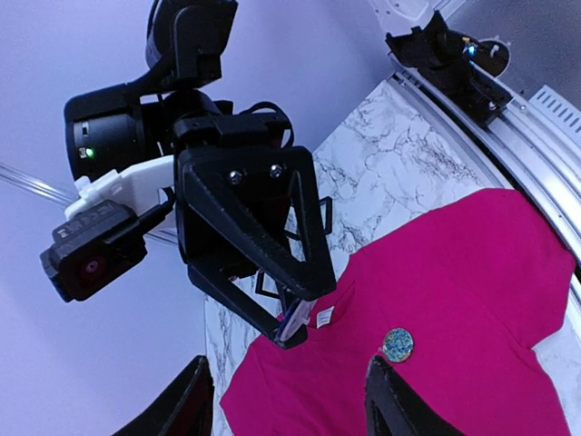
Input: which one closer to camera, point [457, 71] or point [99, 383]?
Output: Point [457, 71].
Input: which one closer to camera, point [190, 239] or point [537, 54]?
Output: Point [190, 239].
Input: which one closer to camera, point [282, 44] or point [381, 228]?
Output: Point [381, 228].
